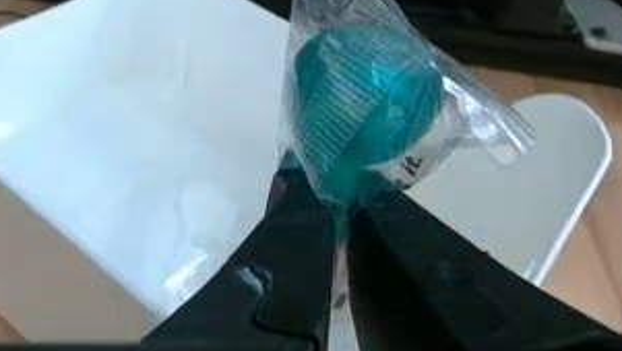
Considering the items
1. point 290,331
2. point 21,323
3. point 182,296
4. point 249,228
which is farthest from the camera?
point 249,228

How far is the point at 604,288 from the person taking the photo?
262 mm

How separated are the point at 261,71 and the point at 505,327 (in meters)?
0.21

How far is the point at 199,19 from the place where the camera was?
0.27 meters

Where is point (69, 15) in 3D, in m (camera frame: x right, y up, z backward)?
(-0.090, 0.060, -0.244)

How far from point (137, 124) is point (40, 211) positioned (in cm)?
13.5

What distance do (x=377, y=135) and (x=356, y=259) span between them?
19mm

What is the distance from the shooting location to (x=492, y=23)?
13.76 inches

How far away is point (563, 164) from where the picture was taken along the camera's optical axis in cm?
19.4

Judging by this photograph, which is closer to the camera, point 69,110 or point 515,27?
point 69,110

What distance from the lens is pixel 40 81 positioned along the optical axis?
24.8 centimetres

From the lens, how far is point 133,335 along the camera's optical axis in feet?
0.47

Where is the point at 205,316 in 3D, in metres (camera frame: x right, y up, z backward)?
(-0.010, -0.013, -0.064)

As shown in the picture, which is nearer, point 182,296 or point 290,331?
point 290,331

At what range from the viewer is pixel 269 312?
6.5 centimetres

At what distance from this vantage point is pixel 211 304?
6.6cm

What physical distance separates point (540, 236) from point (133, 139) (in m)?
0.16

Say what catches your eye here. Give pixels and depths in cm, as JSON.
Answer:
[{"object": "white tray", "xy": [42, 118], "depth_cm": 25.5}, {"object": "teal pastel sweet", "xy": [356, 98], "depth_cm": 9.4}]
